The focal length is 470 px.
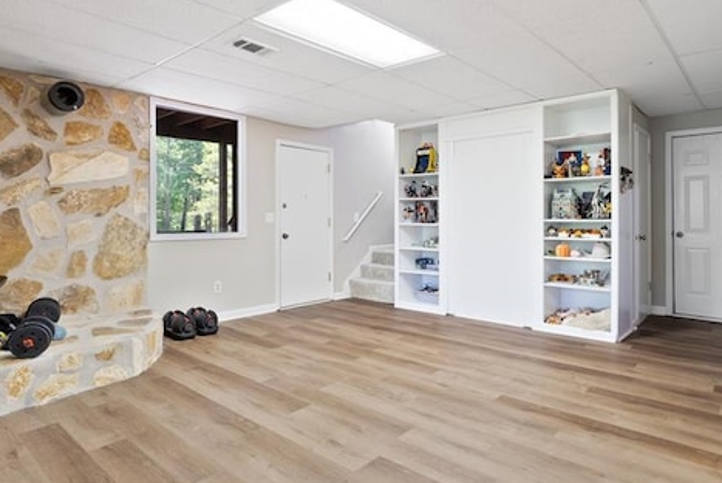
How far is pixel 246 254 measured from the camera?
215 inches

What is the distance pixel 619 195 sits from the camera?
13.8ft

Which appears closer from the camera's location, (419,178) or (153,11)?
(153,11)

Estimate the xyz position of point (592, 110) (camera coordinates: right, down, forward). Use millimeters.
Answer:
(2412, -1357, 4634)

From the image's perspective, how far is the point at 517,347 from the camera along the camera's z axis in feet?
13.5

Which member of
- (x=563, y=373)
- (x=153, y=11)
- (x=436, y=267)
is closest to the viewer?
(x=153, y=11)

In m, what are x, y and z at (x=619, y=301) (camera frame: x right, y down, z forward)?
(2.40, 0.55, 4.24)

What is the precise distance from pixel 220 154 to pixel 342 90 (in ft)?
5.95

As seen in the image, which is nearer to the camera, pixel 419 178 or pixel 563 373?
pixel 563 373

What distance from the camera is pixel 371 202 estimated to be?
6.94 metres

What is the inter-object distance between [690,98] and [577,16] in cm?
274

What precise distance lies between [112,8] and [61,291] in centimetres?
260

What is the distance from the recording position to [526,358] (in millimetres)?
3789

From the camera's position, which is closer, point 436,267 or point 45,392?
point 45,392

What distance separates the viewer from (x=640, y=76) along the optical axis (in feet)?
12.0

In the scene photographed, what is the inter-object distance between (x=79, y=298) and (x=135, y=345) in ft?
3.71

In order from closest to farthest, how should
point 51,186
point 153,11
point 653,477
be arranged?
point 653,477 < point 153,11 < point 51,186

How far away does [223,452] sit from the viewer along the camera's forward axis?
240 cm

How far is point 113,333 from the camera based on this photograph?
3.60 meters

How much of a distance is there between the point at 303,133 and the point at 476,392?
13.2 feet

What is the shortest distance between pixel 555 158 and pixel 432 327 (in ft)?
7.29

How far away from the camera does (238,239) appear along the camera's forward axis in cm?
538

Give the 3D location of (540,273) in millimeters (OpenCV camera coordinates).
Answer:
(1834, 316, 4682)
